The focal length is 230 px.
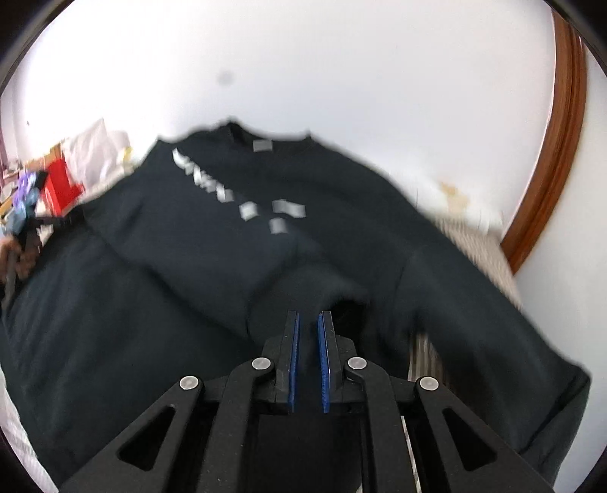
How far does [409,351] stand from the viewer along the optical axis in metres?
0.19

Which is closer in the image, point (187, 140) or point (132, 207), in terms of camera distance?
point (132, 207)

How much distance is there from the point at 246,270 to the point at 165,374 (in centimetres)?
11.6

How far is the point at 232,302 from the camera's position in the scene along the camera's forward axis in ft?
0.62

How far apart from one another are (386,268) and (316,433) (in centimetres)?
17.4

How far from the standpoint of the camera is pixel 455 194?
360mm

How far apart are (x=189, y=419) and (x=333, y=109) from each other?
0.45m

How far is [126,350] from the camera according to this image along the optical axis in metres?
0.15

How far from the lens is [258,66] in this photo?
325mm

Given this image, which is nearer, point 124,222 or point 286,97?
point 124,222

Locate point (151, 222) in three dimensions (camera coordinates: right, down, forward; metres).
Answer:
(-0.218, -0.049, 0.275)

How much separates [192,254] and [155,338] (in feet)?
0.31

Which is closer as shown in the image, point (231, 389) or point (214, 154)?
point (231, 389)

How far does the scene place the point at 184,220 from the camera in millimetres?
280

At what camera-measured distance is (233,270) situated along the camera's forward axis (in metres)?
0.20

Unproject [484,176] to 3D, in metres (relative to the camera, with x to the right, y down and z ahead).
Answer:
(0.354, -0.161, 0.341)

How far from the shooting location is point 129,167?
1.504 ft
